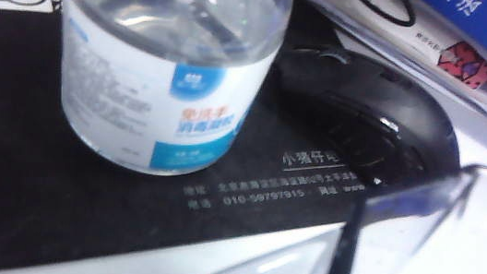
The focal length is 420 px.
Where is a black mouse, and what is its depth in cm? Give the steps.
Position in the image: (392, 132)
Endpoints: (303, 49), (437, 176)
Size in pixels = sqrt((437 - 303)^2 + (176 - 49)^2) = 185 px
Real size: about 10.1 cm
Depth = focal length * real size / size in pixels = 420 * 10.1 / 185 = 22.9 cm
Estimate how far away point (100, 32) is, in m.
0.133
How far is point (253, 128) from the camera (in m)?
0.223
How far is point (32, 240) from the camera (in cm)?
15.2
